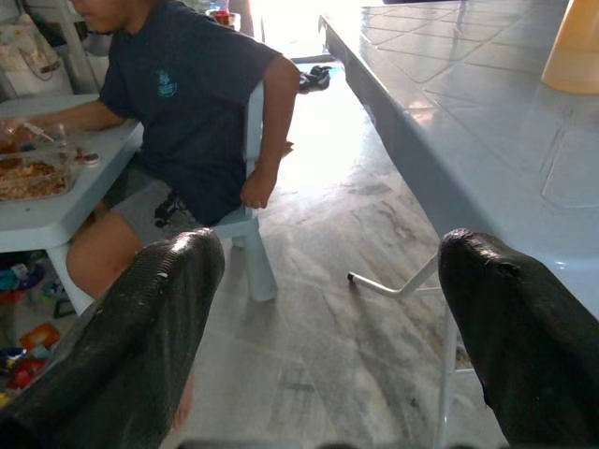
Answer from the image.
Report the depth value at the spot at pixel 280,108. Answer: I'd estimate 31.0 in.
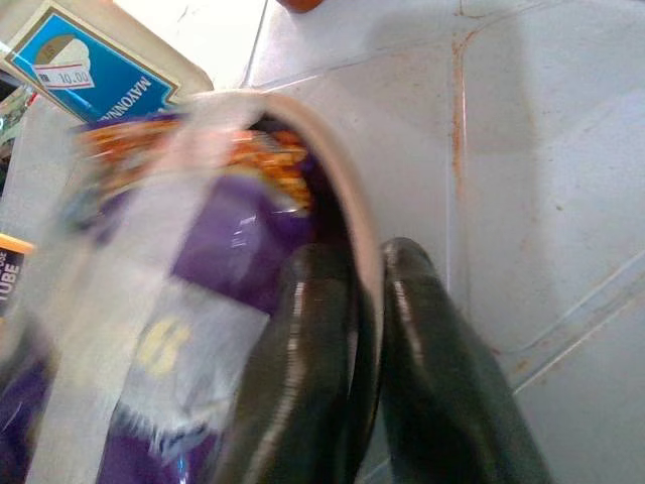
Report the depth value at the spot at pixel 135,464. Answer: I'd estimate 3.5 in.
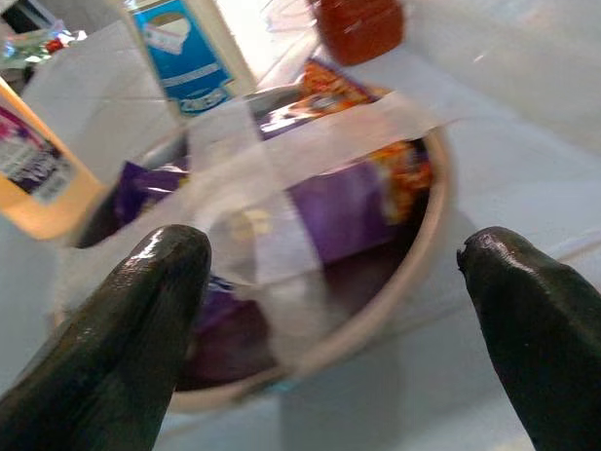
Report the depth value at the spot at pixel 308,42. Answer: I'd estimate 13.5 in.
